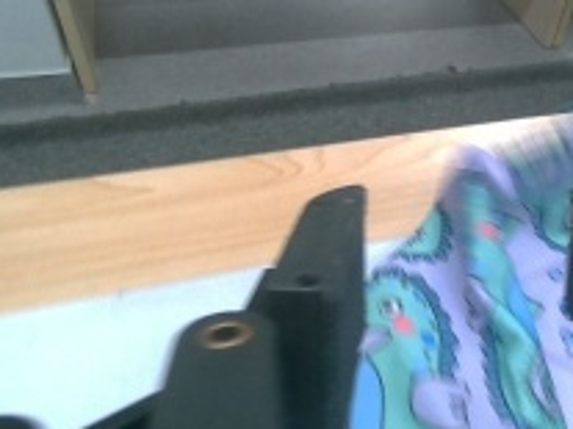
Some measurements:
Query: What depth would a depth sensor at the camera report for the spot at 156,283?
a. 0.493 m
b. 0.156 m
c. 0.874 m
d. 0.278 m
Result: d.
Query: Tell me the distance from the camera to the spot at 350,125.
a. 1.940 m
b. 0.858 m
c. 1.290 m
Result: c.
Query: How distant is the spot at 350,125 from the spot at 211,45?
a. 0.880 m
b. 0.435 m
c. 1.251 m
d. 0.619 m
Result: b.
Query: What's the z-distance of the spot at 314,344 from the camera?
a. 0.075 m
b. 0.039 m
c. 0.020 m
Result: a.
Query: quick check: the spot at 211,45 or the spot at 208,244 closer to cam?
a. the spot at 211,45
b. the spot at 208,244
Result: b.
